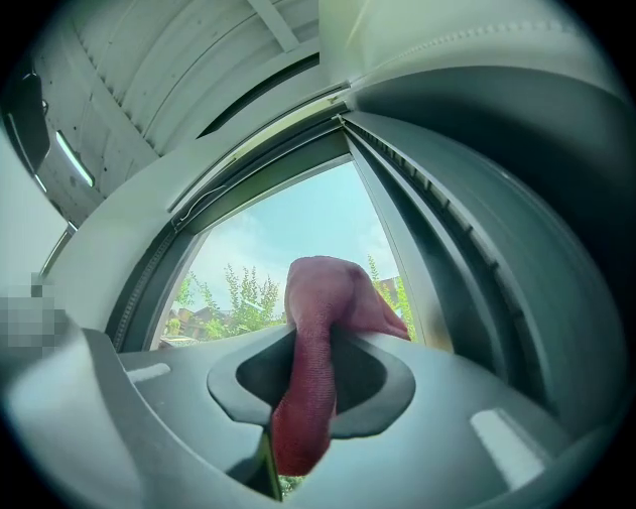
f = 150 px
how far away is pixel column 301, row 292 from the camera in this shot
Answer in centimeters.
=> Around 10.5 cm.
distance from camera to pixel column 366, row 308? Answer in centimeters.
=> Around 10.1 cm.
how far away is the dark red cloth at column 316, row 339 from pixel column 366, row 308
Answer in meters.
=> I get 0.040 m.
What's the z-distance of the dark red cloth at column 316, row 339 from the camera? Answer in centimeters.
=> I'd say 8.9 cm.
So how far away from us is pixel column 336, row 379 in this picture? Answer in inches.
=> I'd estimate 3.3 in.
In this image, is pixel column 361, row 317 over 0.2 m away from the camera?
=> No.
